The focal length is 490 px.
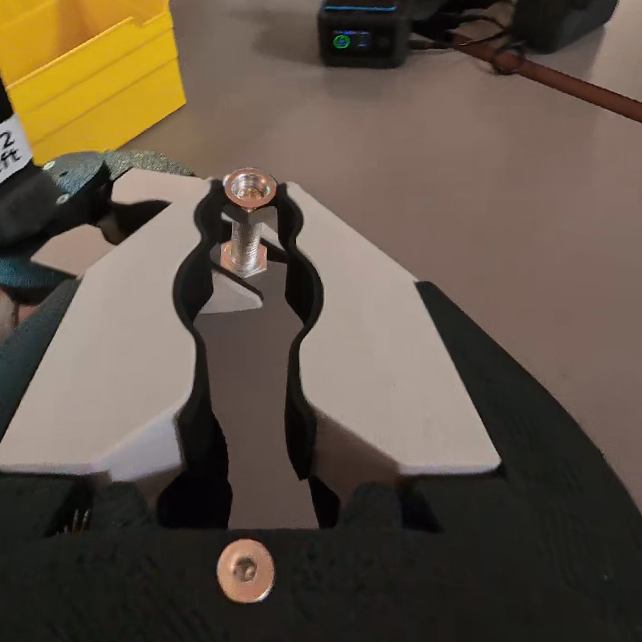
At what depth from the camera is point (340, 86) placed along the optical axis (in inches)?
15.89

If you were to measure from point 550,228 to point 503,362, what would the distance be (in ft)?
0.904

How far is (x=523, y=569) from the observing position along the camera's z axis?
64mm

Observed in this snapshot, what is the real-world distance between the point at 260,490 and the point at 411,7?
0.369 meters

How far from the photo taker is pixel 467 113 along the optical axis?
1.243 feet

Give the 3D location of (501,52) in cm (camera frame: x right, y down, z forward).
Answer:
(14.7, -22.5, 39.7)

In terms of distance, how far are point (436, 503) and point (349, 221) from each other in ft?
0.944

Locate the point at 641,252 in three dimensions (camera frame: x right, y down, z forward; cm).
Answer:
(18.5, -4.6, 31.8)

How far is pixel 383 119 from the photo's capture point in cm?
38.2

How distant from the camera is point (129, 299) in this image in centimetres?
8.8

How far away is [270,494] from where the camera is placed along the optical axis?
0.267 m

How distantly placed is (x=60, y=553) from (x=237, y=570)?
1.9 cm

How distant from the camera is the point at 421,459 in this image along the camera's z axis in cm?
7.2

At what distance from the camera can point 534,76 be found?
0.396 m

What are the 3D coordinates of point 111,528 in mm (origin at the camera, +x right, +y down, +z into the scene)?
(-25, 23, 60)

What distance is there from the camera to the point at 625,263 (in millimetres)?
316
